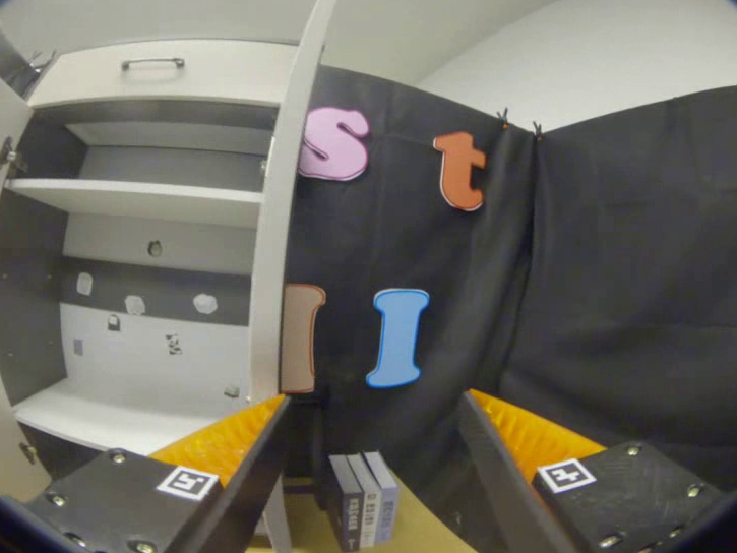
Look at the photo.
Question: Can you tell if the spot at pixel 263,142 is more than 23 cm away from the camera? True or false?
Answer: true

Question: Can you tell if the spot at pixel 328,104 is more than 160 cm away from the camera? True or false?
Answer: false

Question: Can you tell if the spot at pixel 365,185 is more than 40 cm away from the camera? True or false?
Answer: true

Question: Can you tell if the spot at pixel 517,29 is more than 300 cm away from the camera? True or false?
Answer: false

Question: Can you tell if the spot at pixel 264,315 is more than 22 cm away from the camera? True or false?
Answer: false

